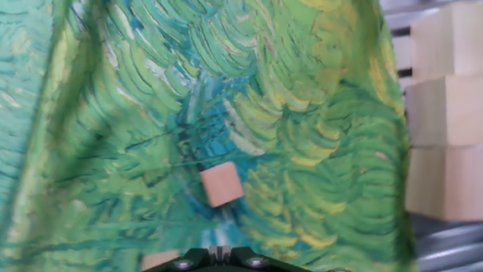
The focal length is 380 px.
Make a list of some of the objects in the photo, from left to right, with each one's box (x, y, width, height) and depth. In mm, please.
1. small wooden cube: [143, 250, 37, 20], 342 mm
2. small wooden cube: [201, 162, 43, 45], 327 mm

